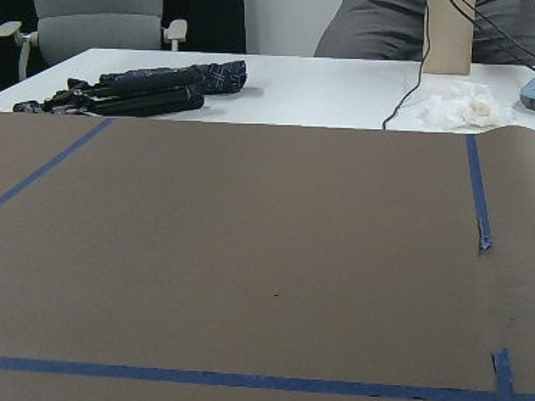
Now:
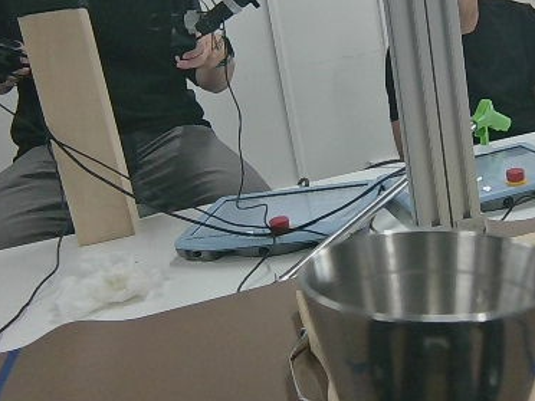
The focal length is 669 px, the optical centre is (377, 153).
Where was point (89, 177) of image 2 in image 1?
[455, 14]
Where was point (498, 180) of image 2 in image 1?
out of view
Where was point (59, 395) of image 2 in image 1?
[530, 174]
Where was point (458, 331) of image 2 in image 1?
out of view
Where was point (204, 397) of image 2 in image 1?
out of view
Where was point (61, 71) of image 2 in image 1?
out of view
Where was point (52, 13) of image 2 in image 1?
out of view
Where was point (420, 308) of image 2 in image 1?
out of view
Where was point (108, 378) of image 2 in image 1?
out of view
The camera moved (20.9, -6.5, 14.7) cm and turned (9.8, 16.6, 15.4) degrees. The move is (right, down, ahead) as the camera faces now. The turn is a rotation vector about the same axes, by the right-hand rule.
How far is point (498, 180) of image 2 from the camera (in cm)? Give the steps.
In image 1: out of view, so can't triangulate
Depth ≈ 106.9 cm
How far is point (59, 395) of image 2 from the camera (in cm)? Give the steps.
In image 1: (530, 174)
Lens distortion: small
Corrected for the turn = (530, 174) rotated by (-9.8, -16.6, -15.4) degrees = (352, 272)
Disparity in x = 352 − 59 = 293 px
Pixels from centre = 352 − 377 = -25 px
Depth = (focal length × move right − pixels from centre × move ahead) / disparity = (669 × 20.9 − (-25) × 14.7) / 293 = (13982.1 − (-367.5)) / 293 = 14349.6 / 293 = 49.0 cm
